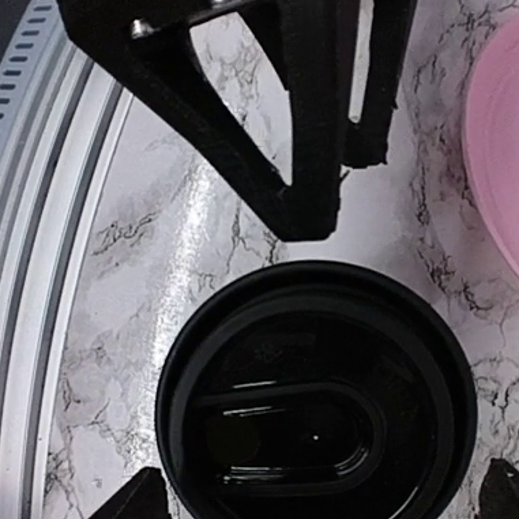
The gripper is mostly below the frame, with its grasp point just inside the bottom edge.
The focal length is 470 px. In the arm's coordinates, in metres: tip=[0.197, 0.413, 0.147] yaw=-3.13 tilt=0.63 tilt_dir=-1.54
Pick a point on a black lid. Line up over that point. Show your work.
Black lid: pixel (318, 402)
Spot straight below the gripper: (325, 475)
Error right in the image ≈ -0.002 m
Error up in the image ≈ 0.019 m
Image right, in the arm's axes = (cos(yaw), sin(yaw)) = (cos(-3.13), sin(-3.13)) = (-1.000, -0.012)
Image up, in the arm's axes = (-sin(yaw), cos(yaw)) = (0.012, -1.000)
Move = error right × image right + error up × image up = -0.002 × (-1.000, -0.012) + 0.019 × (0.012, -1.000) = (0.002, -0.019) m
New position = tip + move = (0.197, 0.413) + (0.002, -0.019) = (0.199, 0.394) m
Length of the move = √(0.002² + (-0.019)²) = 0.019 m
Already lined up (within 0.02 m)? 0.019 < 0.02, so yes
